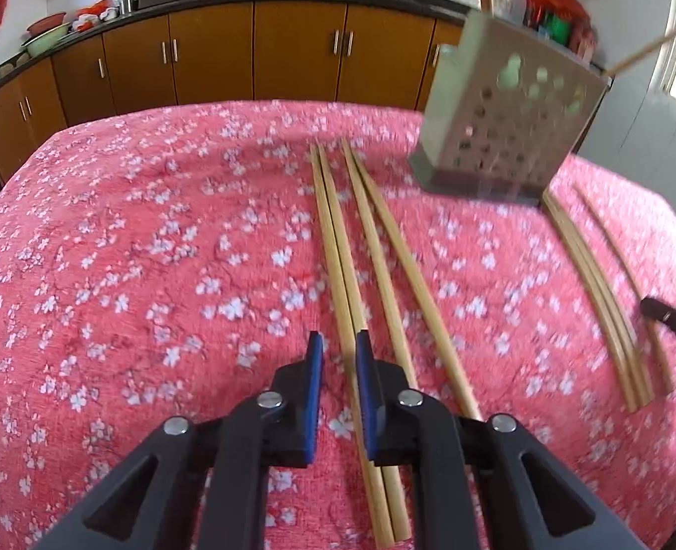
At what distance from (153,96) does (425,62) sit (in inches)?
49.76

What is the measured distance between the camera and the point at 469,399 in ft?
0.402

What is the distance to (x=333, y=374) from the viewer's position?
0.131m

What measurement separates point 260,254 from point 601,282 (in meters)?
0.260

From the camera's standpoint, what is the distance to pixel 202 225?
6.86 inches

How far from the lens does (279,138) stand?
0.244 m

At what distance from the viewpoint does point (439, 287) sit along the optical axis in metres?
0.166

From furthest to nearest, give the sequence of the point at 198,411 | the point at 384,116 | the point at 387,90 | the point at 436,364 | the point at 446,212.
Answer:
the point at 387,90 → the point at 384,116 → the point at 446,212 → the point at 436,364 → the point at 198,411

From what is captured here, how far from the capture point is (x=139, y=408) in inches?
4.16

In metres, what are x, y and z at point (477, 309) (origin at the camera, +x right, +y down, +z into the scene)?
(0.078, 0.020, 0.158)

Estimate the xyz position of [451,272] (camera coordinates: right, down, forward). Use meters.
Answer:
(0.067, -0.002, 0.173)

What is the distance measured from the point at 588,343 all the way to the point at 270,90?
1403 mm

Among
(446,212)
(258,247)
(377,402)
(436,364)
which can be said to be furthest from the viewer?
(446,212)

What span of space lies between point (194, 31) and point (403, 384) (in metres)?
1.438

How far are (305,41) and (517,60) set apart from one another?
1213 millimetres

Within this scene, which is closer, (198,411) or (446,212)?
(198,411)

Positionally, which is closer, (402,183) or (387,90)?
(402,183)

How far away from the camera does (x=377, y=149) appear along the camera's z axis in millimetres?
249

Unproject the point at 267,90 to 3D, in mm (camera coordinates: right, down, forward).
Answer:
(-312, -814, 1152)

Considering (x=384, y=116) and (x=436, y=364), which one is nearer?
(x=436, y=364)

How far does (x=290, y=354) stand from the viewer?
0.134 m

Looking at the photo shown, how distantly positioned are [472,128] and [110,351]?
256 mm

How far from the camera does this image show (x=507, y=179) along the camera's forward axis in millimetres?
213
